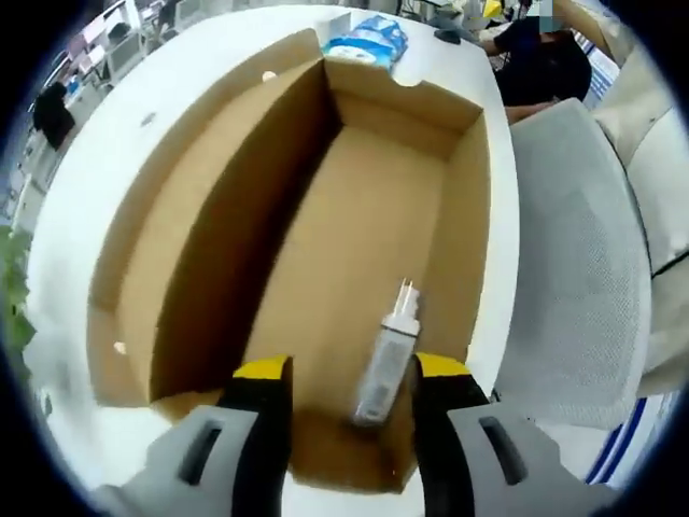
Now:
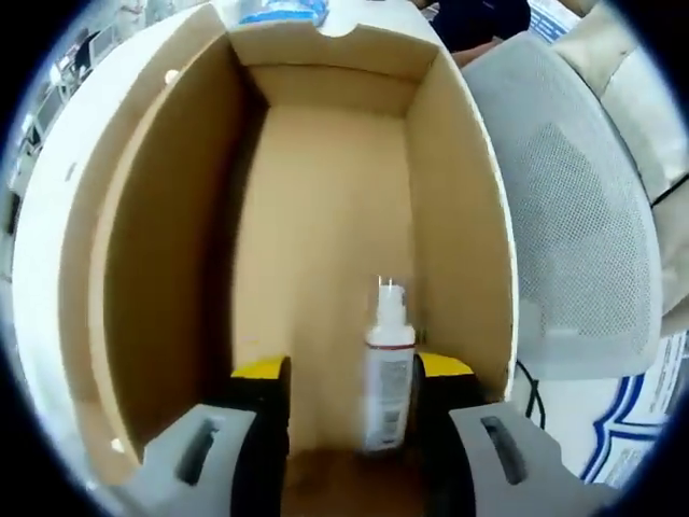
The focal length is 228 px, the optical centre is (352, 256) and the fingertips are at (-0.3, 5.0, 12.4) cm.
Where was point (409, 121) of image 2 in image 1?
[449, 165]
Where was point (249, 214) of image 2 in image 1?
[299, 220]
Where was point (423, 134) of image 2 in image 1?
[455, 179]
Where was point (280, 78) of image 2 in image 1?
[356, 105]
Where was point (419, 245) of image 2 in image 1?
[432, 266]
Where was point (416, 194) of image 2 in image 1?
[439, 227]
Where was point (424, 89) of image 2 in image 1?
[464, 142]
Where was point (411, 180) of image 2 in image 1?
[439, 217]
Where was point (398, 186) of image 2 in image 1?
[428, 220]
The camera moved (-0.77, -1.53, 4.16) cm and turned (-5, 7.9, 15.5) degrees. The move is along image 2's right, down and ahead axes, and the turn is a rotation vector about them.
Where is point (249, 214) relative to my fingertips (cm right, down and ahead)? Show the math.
In image 1: (299, 220)
Lens distortion: too large to triangulate
Depth ~ 14.3 cm
Right of the camera ~ -7.1 cm
Down from the camera ~ -2.8 cm
Offset = (right, down, depth) - fingertips = (-7.1, -2.8, 14.3) - (-0.3, 5.0, 12.4) = (-6.8, -7.8, 1.9) cm
If I closed now, would that point be between the fingertips? no
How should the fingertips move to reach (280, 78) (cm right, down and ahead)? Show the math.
In image 1: (356, 105)
Lens distortion: too large to triangulate
Depth ~ 13.4 cm
Right of the camera ~ -5.8 cm
Down from the camera ~ -14.3 cm
Offset = (right, down, depth) - fingertips = (-5.8, -14.3, 13.4) - (-0.3, 5.0, 12.4) = (-5.5, -19.3, 1.0) cm
If I closed now, would that point be between the fingertips? no
